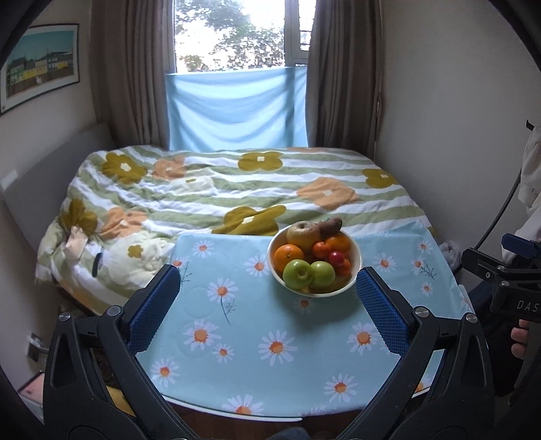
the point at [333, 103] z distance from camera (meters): 1.34
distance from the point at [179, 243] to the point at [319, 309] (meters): 0.35
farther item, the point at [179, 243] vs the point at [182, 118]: point at [182, 118]
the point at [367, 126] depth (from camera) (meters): 1.39
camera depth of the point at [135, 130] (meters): 1.28
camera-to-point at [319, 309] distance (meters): 0.34
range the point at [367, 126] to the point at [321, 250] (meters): 1.39
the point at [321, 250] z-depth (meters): 0.39
